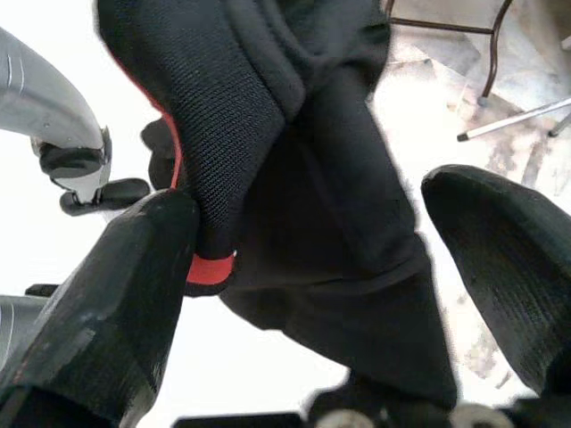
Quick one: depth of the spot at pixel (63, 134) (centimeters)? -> 40.3 centimeters
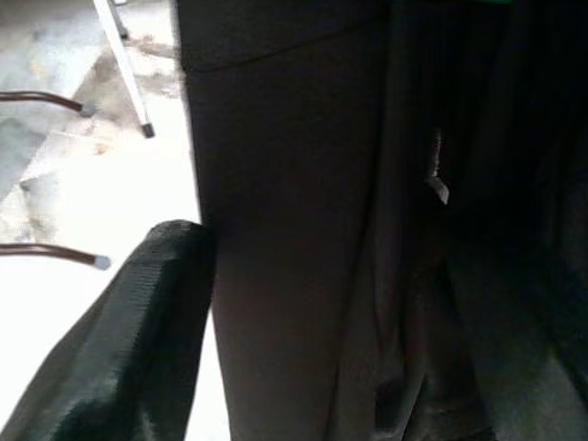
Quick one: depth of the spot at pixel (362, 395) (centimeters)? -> 12.3 centimeters
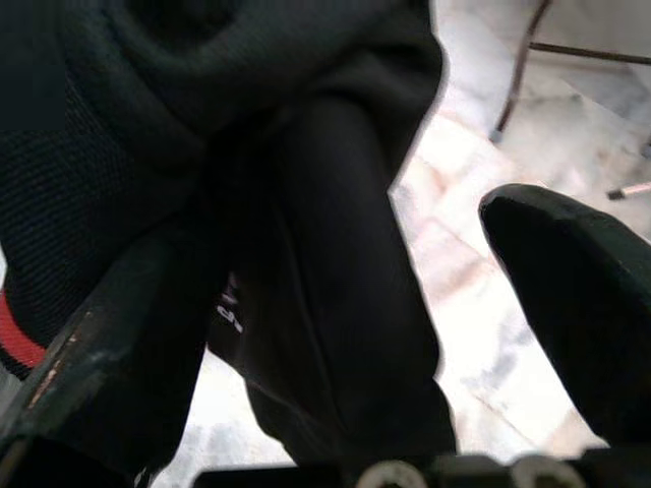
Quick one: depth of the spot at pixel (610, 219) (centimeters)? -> 7.2 centimeters
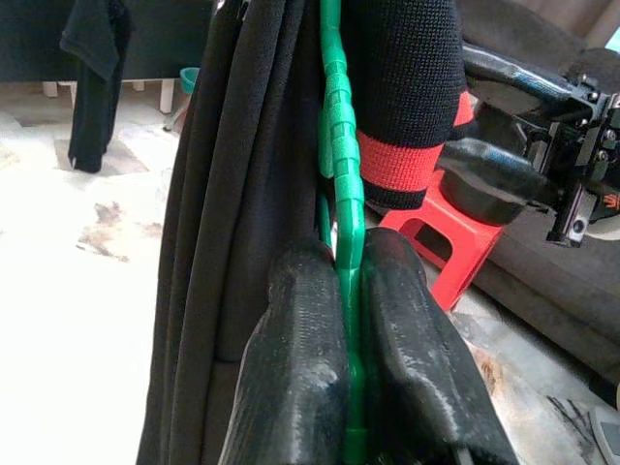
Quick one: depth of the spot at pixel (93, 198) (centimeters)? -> 115.7 centimeters
